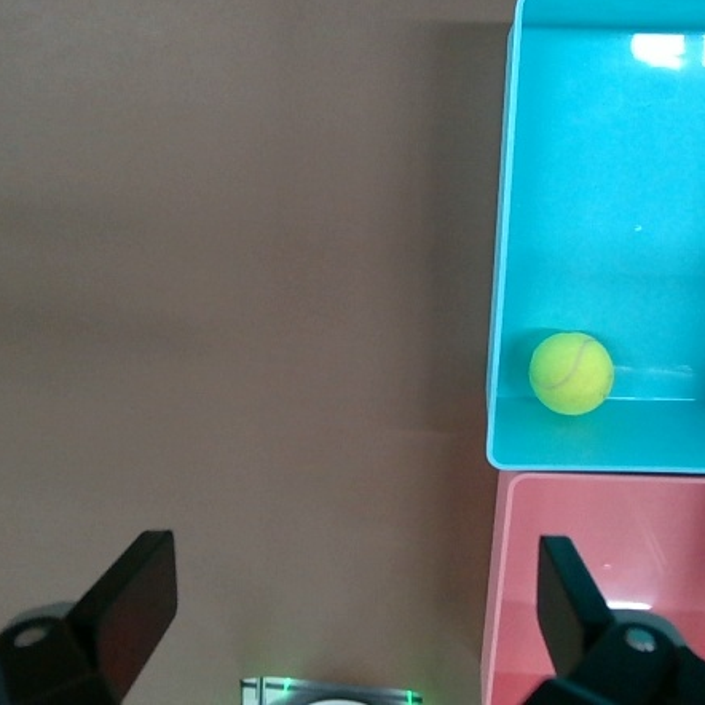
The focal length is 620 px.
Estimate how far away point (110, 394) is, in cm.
54.9
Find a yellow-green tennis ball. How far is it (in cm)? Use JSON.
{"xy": [570, 362], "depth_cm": 47.6}
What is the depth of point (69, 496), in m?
0.585
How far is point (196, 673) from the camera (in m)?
0.656
